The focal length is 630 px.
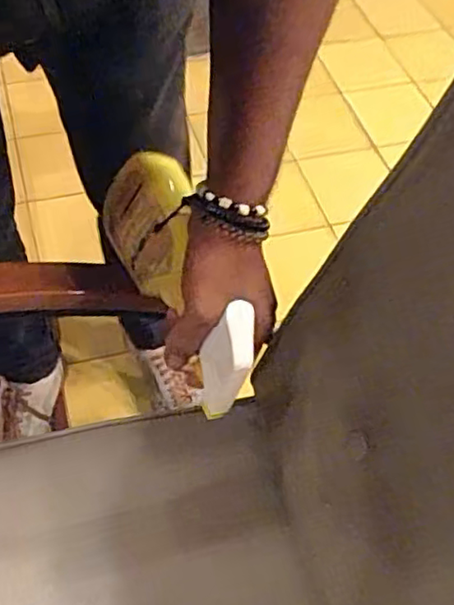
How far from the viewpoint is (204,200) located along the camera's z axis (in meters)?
0.436

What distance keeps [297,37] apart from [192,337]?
0.689ft

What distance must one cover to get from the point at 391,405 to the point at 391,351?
0.044 metres

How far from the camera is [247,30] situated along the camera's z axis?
0.398 m

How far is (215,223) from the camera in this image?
0.428 metres

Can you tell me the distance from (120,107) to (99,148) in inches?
2.29

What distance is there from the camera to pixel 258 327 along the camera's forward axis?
460 millimetres

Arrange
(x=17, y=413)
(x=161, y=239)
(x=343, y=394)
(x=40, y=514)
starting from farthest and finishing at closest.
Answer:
(x=17, y=413) > (x=40, y=514) > (x=343, y=394) > (x=161, y=239)

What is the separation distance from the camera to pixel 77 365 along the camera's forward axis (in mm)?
1106

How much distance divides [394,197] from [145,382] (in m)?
0.652

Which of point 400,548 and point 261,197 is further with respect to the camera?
point 400,548

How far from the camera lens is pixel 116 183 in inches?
21.75

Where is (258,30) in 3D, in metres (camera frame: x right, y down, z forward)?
(0.019, -0.168, 0.397)

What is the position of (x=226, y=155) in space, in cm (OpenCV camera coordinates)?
(-0.1, -9.8, 42.4)

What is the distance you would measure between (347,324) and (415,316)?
0.255ft

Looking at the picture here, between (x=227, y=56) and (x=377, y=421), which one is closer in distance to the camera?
(x=227, y=56)

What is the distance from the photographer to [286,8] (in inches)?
15.50

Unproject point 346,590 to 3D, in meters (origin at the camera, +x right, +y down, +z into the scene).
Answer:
(0.105, 0.256, 0.563)

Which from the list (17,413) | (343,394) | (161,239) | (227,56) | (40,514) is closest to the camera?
(227,56)

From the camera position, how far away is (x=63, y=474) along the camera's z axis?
0.681 m

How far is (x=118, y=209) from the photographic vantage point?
54.8 cm

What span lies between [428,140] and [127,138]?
342 mm
